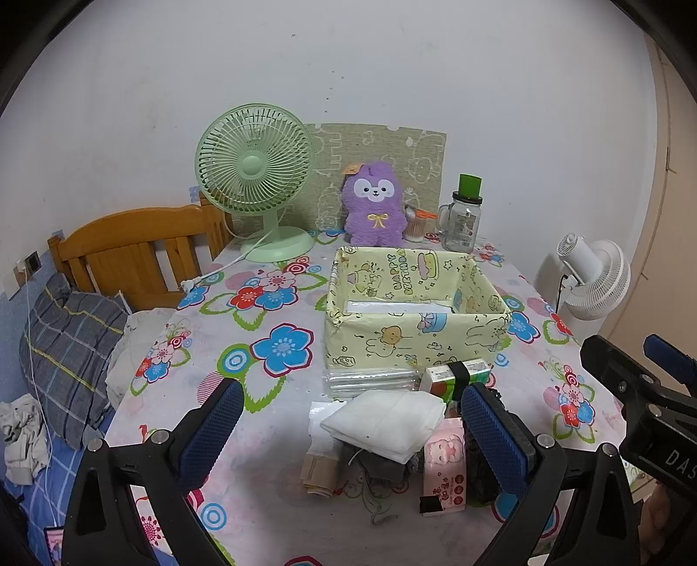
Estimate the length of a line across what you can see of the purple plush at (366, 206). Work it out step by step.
True size ≈ 12.8 cm
Edges: (346, 208), (402, 203)
Size in pixels = √((402 − 346)² + (208 − 203)²) = 56 px
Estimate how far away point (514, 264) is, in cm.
77.8
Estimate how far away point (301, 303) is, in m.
0.429
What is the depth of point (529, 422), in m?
0.244
